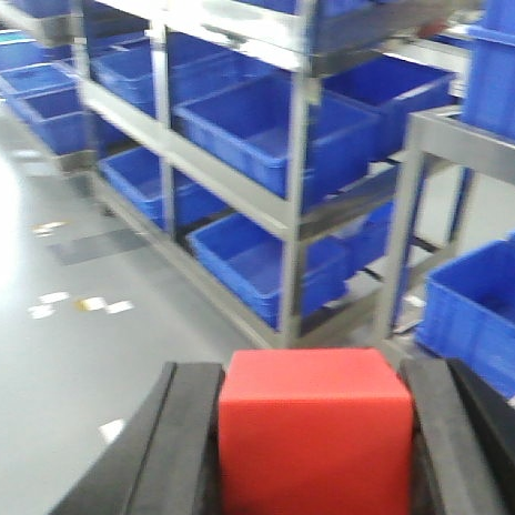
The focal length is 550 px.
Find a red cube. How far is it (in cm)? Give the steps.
Pixel: (315, 422)
Edge pixels: (219, 440), (410, 440)
Span in the image = 410 - 219 = 191 px
Physical span ≈ 3.3 cm
Depth = focal length × physical span / span in the image = 550 × 3.3 / 191 = 9.5 cm
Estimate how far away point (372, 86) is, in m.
1.79
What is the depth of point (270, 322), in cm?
152.2
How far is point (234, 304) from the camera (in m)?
1.64
